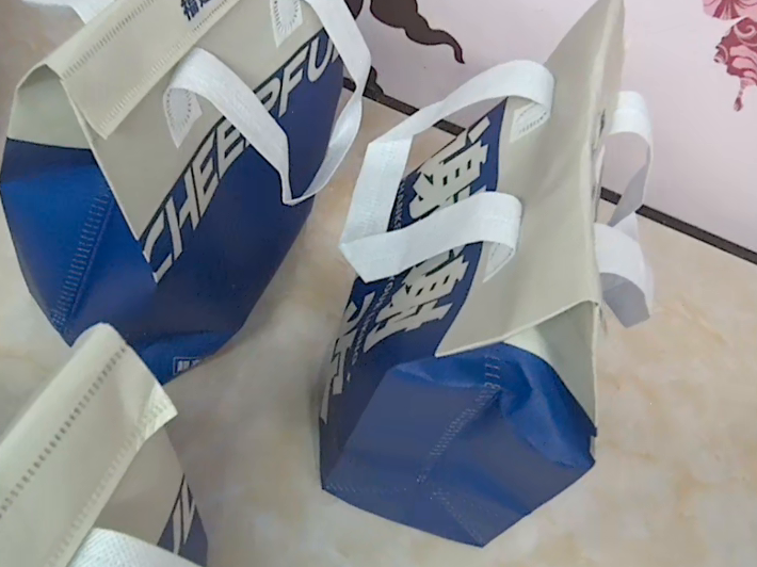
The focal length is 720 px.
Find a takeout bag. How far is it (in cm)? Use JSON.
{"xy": [455, 438], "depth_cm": 36.7}
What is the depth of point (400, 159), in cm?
43.0
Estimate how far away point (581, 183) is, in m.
0.296
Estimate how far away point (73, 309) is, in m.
0.418
